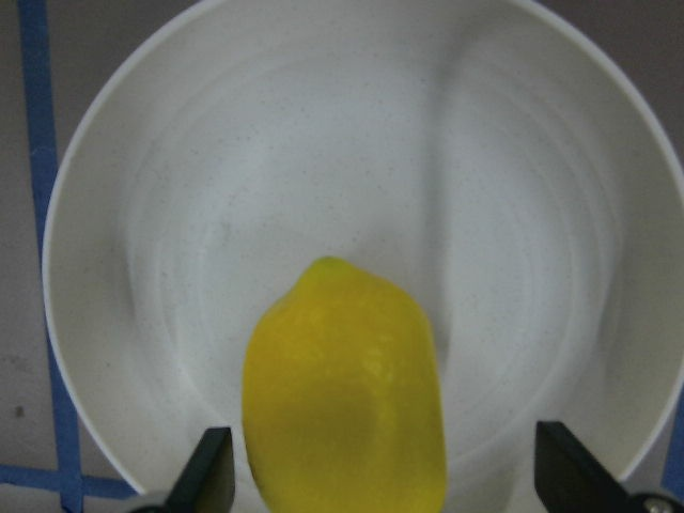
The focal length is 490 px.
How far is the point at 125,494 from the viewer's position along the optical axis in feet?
0.669

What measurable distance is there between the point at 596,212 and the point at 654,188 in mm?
18

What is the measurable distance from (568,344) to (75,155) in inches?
6.65

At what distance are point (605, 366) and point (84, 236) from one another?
0.177 meters

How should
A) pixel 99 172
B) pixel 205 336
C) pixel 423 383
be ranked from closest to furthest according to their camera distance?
pixel 423 383 < pixel 99 172 < pixel 205 336

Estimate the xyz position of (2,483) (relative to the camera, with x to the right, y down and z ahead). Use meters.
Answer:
(-0.147, 0.098, 0.207)

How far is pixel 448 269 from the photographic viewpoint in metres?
0.169

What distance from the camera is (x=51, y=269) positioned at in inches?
6.08

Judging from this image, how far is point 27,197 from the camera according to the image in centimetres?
17.8

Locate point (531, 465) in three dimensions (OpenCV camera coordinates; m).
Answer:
(0.065, 0.075, 0.175)

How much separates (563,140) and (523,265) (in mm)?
42

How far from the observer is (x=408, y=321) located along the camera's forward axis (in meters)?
0.132

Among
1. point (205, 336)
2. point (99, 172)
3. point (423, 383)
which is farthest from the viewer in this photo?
point (205, 336)

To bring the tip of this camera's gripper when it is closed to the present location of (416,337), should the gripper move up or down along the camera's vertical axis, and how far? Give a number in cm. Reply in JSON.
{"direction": "up", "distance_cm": 3.8}

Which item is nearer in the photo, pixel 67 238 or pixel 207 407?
pixel 67 238

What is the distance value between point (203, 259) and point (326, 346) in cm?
7.0

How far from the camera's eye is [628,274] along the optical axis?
6.17 inches

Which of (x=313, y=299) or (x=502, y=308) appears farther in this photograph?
(x=502, y=308)

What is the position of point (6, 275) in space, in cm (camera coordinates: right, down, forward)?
(-12.9, 0.8, 18.6)

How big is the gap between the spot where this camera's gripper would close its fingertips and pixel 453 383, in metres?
0.035

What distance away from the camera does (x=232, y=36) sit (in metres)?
0.143

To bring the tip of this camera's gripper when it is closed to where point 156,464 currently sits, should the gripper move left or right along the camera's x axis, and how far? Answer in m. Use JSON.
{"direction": "left", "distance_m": 0.079}

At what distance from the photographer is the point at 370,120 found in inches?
6.25

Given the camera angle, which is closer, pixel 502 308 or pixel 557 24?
pixel 557 24

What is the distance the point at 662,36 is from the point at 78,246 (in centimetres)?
19.4

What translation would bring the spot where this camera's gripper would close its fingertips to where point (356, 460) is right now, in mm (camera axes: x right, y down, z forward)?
(-9, -9, -37)

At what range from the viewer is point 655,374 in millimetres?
153
